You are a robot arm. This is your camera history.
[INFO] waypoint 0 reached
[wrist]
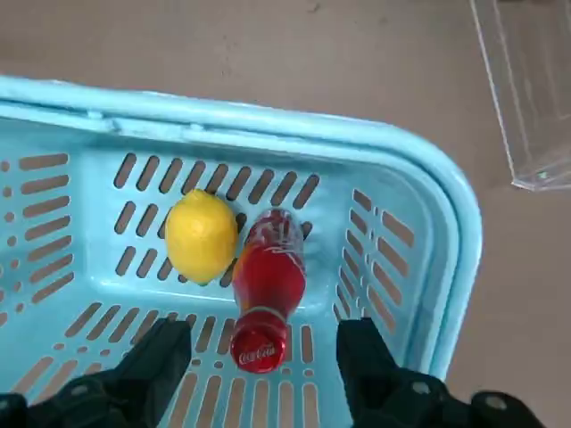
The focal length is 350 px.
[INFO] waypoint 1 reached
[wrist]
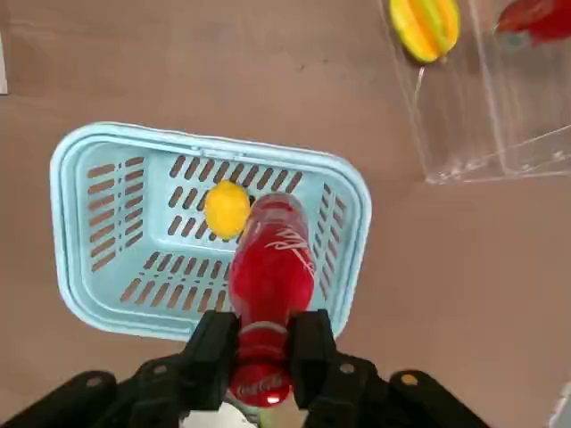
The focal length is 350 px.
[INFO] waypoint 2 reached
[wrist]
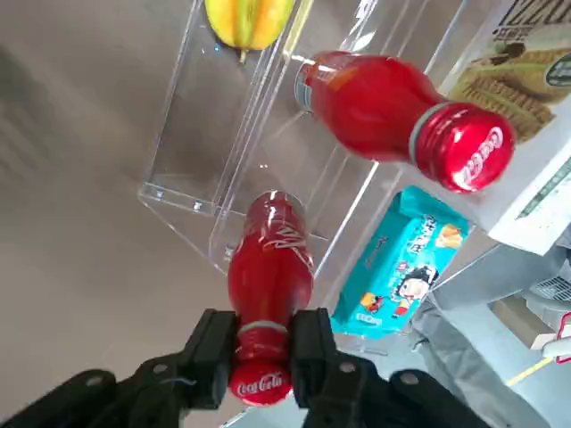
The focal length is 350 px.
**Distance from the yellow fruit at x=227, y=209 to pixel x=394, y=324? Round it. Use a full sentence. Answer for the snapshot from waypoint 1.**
The straight-line distance between pixel x=394, y=324 and the yellow fruit at x=227, y=209 is 36cm.

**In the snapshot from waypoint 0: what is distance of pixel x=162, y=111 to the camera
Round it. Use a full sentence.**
The picture puts pixel x=162, y=111 at a depth of 15cm.

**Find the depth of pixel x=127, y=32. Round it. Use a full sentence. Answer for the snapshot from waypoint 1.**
Pixel x=127, y=32 sits 46cm from the camera.

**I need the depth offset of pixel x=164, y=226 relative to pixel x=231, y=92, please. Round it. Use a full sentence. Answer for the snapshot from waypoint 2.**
The depth offset of pixel x=164, y=226 relative to pixel x=231, y=92 is 5cm.

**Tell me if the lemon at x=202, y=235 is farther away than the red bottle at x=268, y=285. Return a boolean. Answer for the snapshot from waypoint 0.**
True

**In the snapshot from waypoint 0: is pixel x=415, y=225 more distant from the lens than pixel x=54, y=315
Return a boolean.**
False

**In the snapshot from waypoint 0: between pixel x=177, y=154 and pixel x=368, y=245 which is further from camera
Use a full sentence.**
Comparing how far pixel x=177, y=154 and pixel x=368, y=245 are from the camera, the farther is pixel x=177, y=154.

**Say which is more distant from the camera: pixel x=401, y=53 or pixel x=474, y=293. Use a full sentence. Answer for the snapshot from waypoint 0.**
As for pixel x=401, y=53 and pixel x=474, y=293, the farther away is pixel x=474, y=293.

